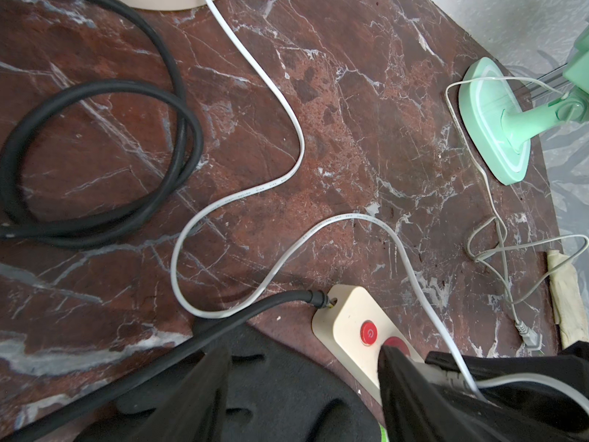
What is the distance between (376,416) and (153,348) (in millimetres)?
190

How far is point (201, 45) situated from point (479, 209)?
0.409 m

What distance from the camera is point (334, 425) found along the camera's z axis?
0.570 feet

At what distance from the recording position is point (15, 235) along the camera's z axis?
12.0 cm

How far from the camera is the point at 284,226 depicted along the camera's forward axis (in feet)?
0.669

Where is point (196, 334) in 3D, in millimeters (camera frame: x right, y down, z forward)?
(-57, 62, 147)

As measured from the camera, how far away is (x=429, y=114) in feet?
1.126

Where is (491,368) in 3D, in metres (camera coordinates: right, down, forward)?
(0.118, 0.083, 0.144)

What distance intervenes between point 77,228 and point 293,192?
5.56 inches

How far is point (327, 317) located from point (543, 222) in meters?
0.568

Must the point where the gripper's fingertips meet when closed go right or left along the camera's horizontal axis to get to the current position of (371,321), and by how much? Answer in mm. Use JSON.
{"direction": "right", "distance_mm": 58}

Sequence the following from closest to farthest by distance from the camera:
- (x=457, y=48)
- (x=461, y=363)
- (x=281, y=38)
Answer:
(x=461, y=363), (x=281, y=38), (x=457, y=48)

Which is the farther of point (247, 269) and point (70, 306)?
point (247, 269)

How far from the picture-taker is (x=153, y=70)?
7.00 inches

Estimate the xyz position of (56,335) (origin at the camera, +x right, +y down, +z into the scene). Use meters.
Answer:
(-0.122, 0.055, 0.132)

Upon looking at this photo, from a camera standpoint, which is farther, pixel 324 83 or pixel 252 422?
pixel 324 83

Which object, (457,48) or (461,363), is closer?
(461,363)

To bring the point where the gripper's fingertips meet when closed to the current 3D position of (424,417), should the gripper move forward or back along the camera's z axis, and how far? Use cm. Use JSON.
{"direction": "back", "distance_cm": 3.2}

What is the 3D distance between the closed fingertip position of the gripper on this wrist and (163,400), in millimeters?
90

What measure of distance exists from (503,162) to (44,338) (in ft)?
1.813

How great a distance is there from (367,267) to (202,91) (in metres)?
0.201

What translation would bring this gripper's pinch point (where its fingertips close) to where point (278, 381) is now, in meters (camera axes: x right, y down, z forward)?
(-0.014, 0.050, 0.071)

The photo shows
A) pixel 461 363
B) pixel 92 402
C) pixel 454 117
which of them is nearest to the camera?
pixel 92 402

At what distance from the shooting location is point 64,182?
14.4 centimetres

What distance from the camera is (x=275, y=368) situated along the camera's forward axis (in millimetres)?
168

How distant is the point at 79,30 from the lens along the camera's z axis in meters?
0.161

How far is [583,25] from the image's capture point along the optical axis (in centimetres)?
48.5
